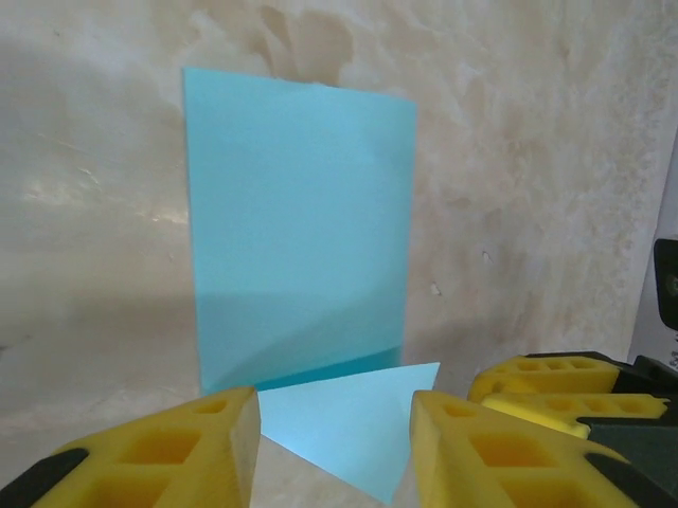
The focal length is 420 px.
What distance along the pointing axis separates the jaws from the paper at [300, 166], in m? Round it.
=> Approx. 0.08 m.
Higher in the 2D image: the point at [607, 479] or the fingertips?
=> The fingertips.
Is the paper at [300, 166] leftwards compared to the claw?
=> Yep
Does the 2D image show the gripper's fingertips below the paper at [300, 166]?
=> Yep.
